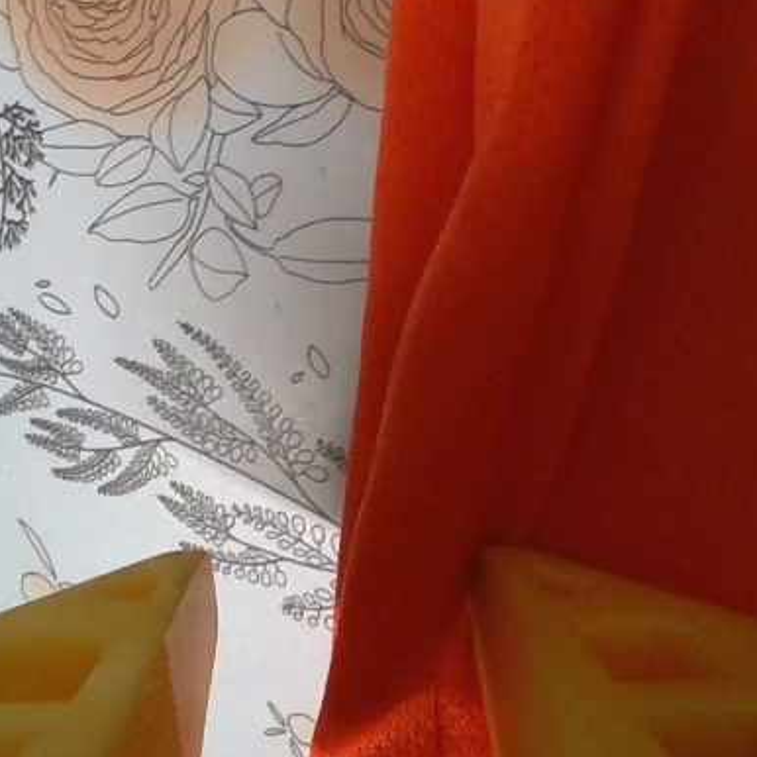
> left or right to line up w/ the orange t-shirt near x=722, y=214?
right
